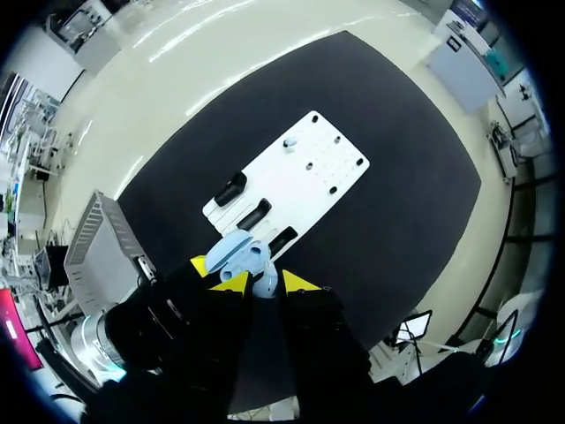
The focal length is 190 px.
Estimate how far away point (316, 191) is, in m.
0.324
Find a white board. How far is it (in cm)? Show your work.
Position in the image: (295, 185)
Edge pixels: (257, 157), (317, 221)
Apparent span = sqrt((317 - 257)^2 + (221 - 157)^2) = 88 px
Real span ≈ 15.9 cm
Distance from the camera = focal length * real span / apparent span = 190 * 15.9 / 88 = 34.3 cm
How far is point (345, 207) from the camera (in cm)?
32.4
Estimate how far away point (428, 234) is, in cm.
30.9
